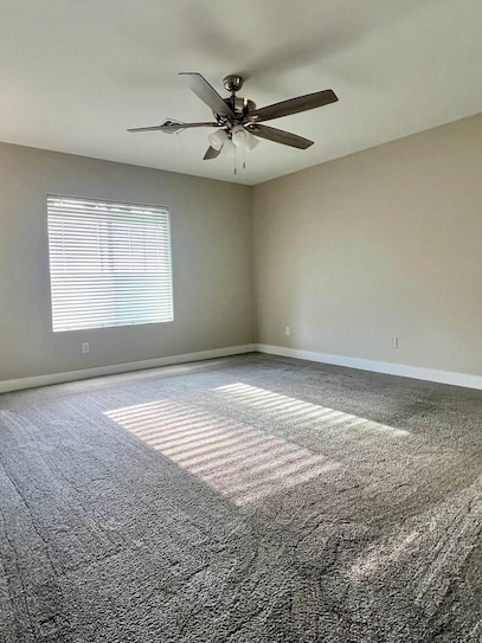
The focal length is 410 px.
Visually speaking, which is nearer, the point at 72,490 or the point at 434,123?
the point at 72,490

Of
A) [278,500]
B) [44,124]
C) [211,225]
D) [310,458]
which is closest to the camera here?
[278,500]

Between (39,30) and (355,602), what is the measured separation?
328 centimetres

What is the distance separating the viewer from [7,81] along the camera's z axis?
303cm

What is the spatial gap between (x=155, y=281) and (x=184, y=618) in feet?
14.9

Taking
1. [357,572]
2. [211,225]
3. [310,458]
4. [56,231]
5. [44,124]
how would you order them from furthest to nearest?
[211,225] → [56,231] → [44,124] → [310,458] → [357,572]

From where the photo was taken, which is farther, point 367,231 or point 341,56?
point 367,231

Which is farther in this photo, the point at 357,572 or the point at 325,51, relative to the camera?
the point at 325,51

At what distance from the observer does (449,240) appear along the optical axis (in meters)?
4.21

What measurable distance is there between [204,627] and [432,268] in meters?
4.02

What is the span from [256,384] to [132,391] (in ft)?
4.28

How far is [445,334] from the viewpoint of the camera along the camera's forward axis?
4326mm

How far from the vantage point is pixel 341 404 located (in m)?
3.69

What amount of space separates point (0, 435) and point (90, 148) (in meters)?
3.13

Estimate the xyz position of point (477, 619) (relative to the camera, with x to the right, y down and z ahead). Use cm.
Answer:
(76, 96, 137)

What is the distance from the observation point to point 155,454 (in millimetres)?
2717

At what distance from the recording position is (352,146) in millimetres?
4722

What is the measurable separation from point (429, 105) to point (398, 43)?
1221 millimetres

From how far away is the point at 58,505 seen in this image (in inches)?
83.5

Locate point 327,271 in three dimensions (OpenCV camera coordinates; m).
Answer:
(1.14, -0.67, 5.44)

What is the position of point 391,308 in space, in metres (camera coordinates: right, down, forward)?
(1.73, -0.16, 4.79)

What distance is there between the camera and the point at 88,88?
3.14 meters

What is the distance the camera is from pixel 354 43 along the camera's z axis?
2658mm
